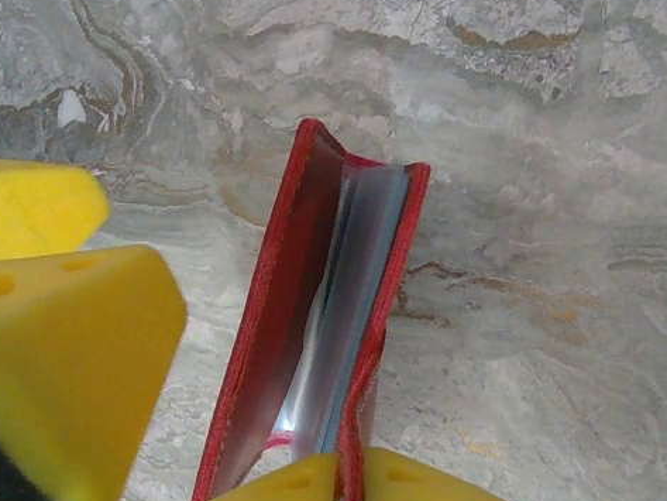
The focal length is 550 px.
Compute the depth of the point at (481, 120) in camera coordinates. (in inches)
6.7 in
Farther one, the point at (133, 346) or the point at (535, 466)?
the point at (535, 466)
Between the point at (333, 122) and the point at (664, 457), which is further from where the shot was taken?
the point at (333, 122)
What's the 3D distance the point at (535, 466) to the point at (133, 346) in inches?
5.1 in
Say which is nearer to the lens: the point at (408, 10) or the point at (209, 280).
the point at (408, 10)
